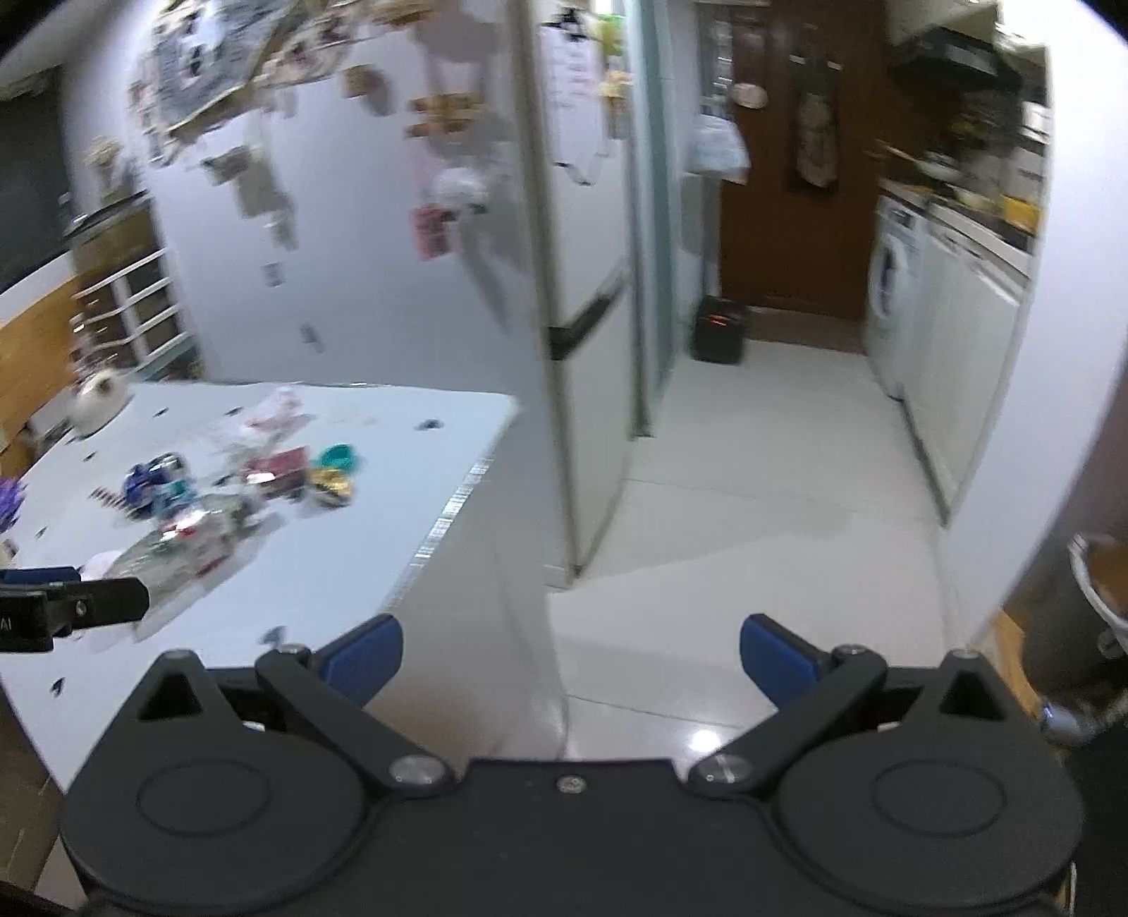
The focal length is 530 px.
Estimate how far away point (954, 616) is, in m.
1.103
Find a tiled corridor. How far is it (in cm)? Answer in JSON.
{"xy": [761, 494], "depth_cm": 161.6}
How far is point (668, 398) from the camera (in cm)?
210.9
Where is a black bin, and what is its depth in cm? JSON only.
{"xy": [721, 327], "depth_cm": 221.5}
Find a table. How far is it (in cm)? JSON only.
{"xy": [394, 494], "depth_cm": 54.8}
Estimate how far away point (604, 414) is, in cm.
137.9
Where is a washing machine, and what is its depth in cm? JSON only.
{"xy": [893, 282], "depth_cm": 181.7}
